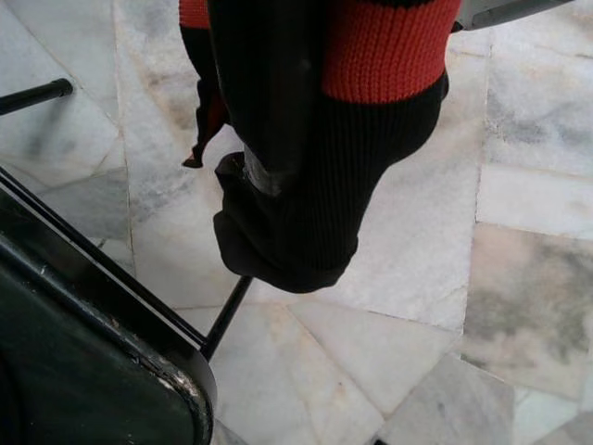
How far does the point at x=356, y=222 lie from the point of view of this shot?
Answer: approx. 3.1 inches
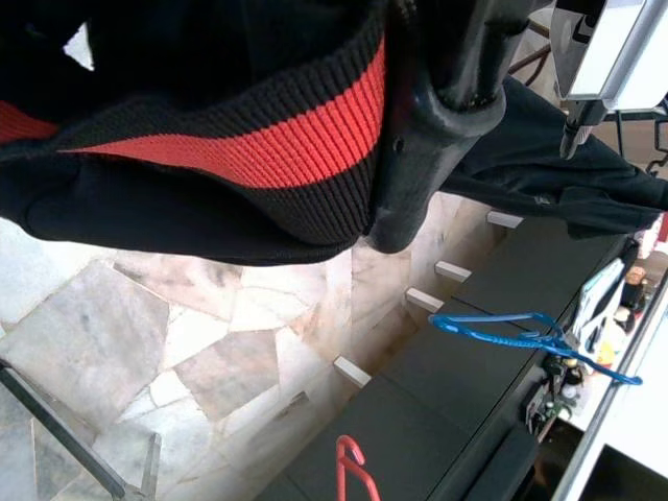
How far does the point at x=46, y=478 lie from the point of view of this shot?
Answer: approx. 33.8 inches
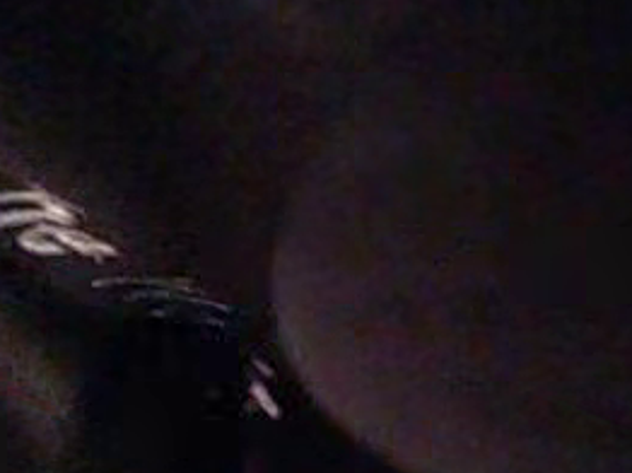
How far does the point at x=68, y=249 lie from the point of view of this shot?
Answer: approx. 3.4 inches
